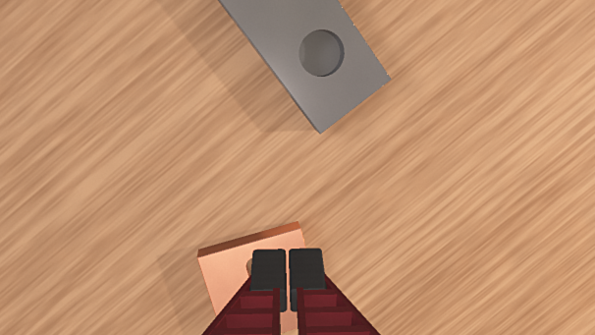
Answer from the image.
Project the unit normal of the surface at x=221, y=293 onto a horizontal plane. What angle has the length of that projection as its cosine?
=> 90°
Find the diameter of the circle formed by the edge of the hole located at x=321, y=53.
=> 3 cm
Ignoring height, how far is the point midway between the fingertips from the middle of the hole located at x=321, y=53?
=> 8 cm
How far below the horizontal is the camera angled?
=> 73°
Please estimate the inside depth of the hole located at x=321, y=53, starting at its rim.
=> 1 cm
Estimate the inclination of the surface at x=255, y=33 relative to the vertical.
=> 90°
